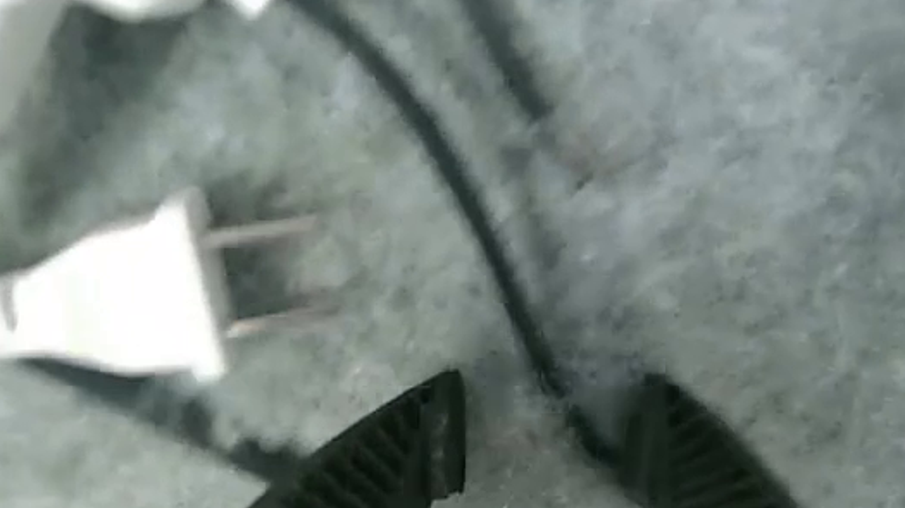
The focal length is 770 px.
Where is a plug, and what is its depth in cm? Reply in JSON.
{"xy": [119, 302], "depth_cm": 9.7}
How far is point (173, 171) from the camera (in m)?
0.106
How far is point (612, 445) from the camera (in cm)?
12.6
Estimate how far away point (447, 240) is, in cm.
11.3
